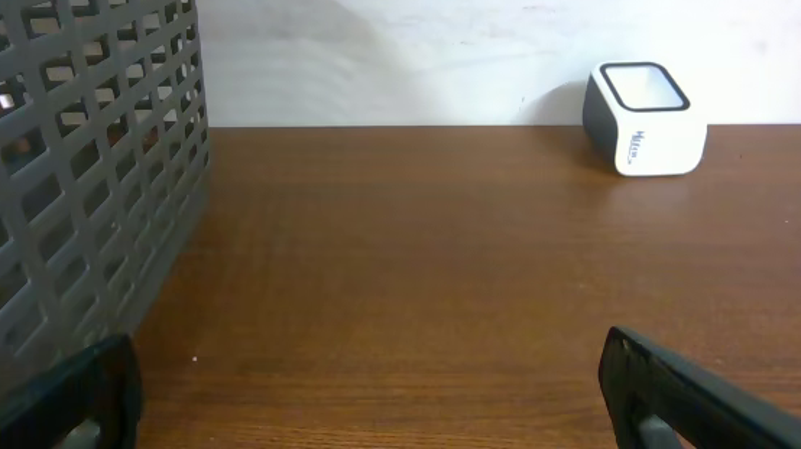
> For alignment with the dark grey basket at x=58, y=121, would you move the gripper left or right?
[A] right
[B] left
B
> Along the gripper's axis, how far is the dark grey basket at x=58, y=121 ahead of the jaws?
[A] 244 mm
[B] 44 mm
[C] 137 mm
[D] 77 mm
C
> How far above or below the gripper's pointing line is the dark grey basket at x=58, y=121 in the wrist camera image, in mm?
5 mm up
